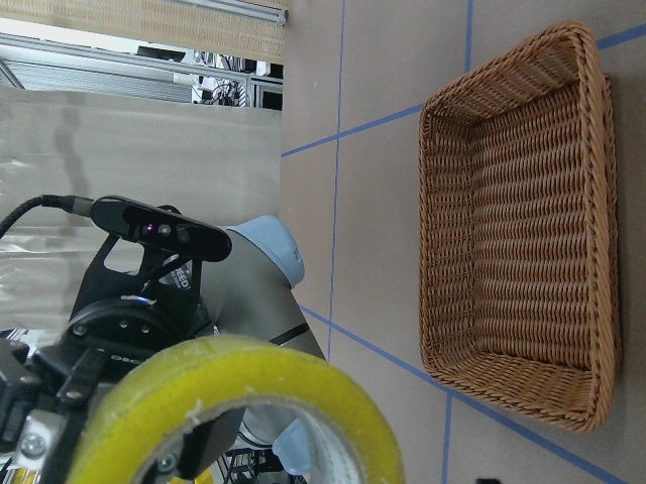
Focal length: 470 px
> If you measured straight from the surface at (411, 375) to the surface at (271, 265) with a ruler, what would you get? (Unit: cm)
39.8
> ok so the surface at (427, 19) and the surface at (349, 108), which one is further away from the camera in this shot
surface at (349, 108)
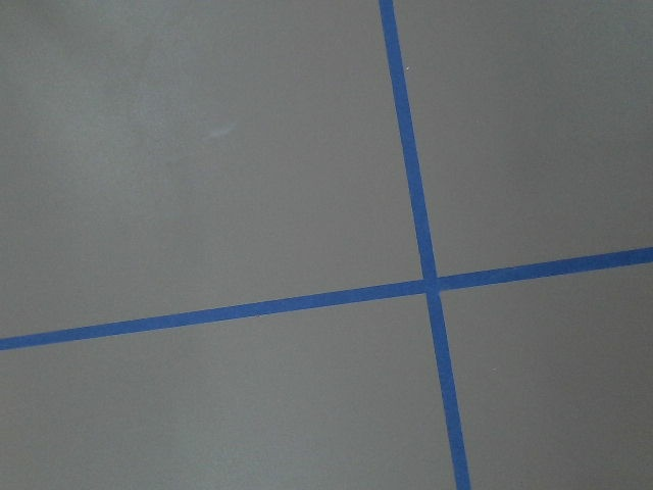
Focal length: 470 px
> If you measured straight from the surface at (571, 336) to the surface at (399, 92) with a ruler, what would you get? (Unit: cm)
21.5
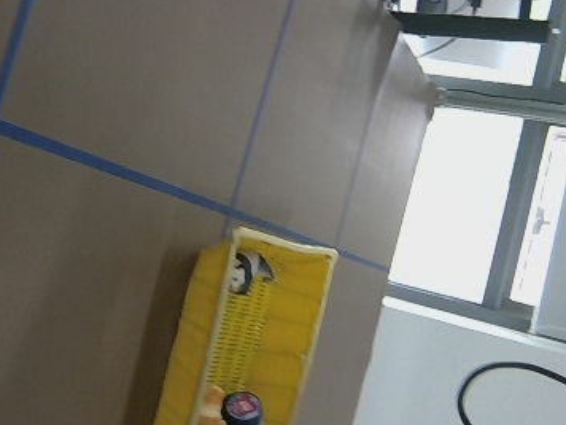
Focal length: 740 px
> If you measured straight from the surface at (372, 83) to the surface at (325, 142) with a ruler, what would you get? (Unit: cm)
19.4
